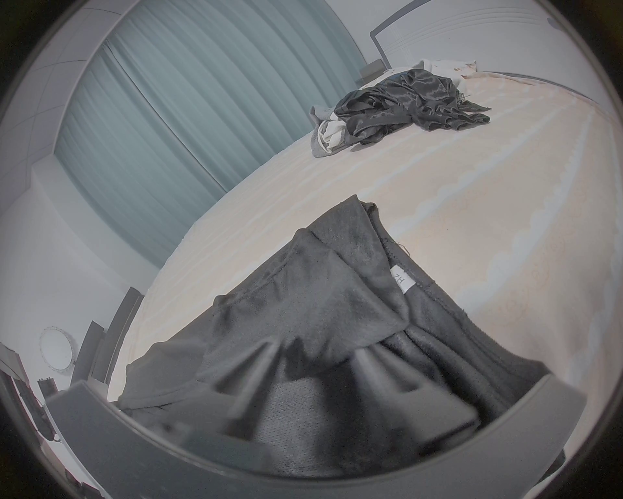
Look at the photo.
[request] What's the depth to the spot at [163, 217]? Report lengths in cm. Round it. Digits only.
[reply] 152
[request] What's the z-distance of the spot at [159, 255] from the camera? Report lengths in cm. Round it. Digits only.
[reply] 181
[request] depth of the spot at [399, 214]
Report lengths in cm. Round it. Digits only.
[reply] 14
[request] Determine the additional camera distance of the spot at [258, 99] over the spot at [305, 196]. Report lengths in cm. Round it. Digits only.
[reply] 79
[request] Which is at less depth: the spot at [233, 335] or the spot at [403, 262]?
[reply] spot at [403, 262]
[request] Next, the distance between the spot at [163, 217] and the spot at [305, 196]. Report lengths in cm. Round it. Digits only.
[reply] 211
